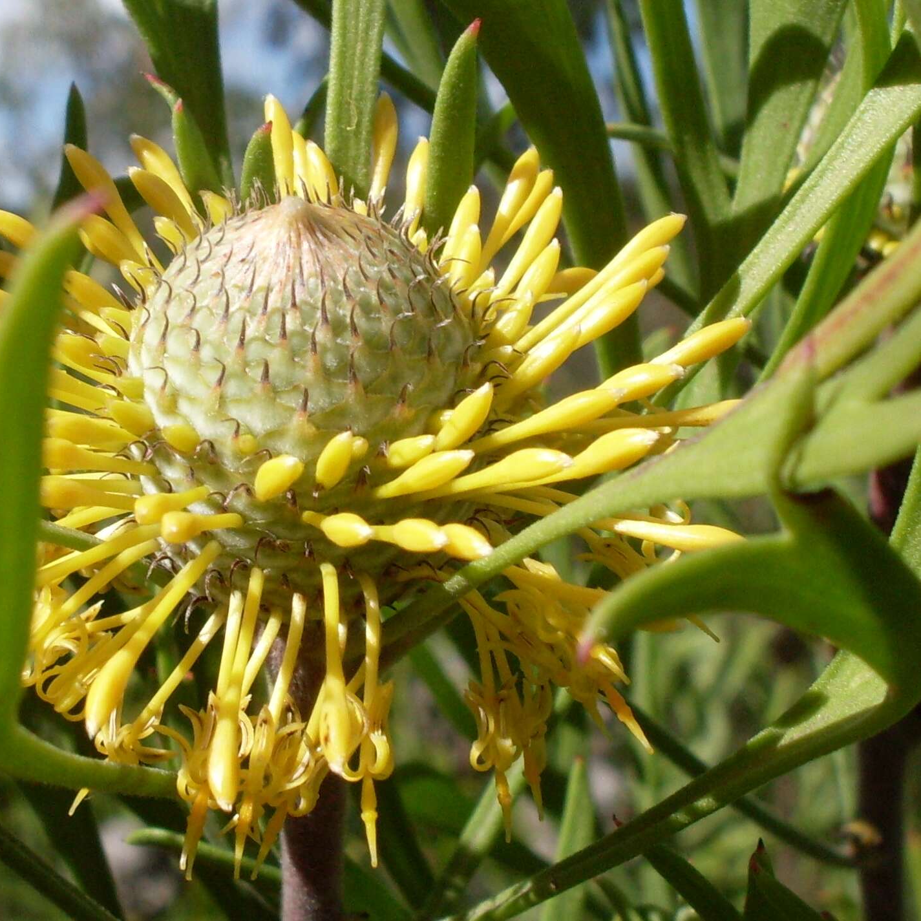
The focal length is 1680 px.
The lance-shaped leaf near column 11, row 483 appears at a camera distance of 5.6 cm.
distance from the yellow flower head near column 317, row 466 to the green seed cone near column 296, row 370 is roughly 0.7 cm
A grasp on the green seed cone near column 296, row 370 requires a jaw opening of about 1.7 cm.
